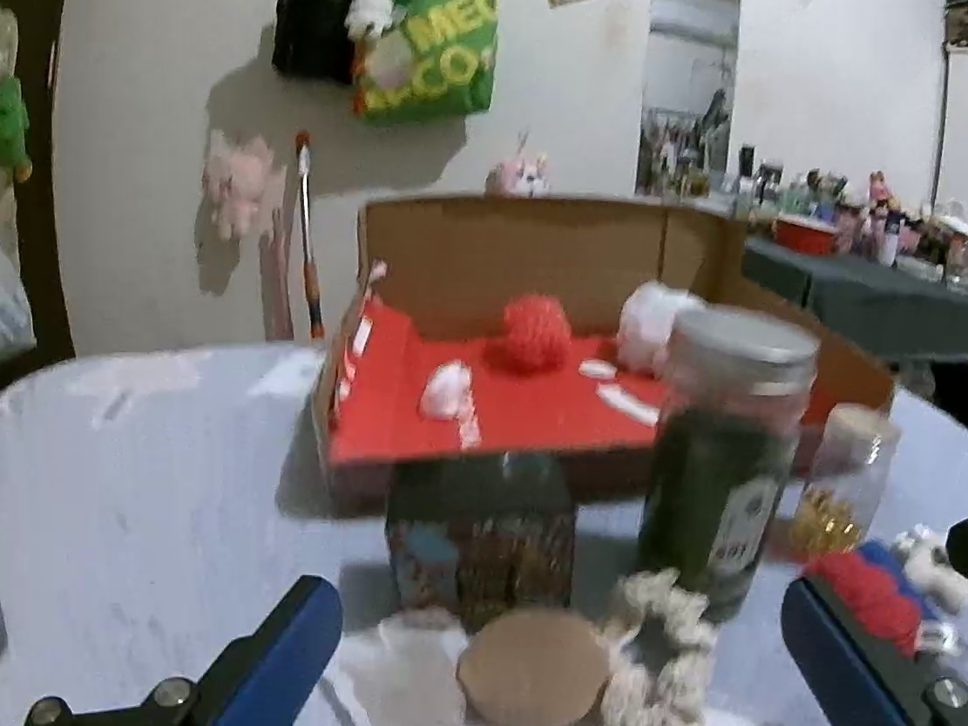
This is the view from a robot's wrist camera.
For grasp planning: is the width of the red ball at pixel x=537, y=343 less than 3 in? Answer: yes
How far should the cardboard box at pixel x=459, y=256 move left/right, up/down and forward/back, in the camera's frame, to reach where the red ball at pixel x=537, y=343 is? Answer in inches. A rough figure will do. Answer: 3 in to the right, 3 in down and 2 in back
